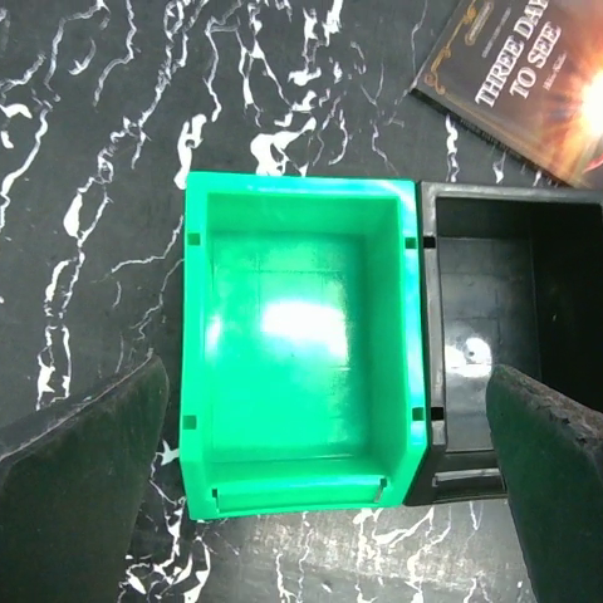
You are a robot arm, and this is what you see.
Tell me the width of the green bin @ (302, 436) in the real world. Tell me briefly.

The estimated width of the green bin @ (302, 436) is 11.9 centimetres.

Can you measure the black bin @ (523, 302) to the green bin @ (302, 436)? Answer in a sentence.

The distance of the black bin @ (523, 302) from the green bin @ (302, 436) is about 17.7 centimetres.

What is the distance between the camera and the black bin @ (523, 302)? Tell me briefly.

The depth at the black bin @ (523, 302) is 37.5 centimetres.

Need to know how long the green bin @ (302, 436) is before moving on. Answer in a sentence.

The longest measurement of the green bin @ (302, 436) is around 18.1 centimetres.

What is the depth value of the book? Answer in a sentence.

The image puts the book at a depth of 39.6 centimetres.

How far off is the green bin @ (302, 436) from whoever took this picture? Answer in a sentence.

The camera is separated from the green bin @ (302, 436) by 34.0 centimetres.

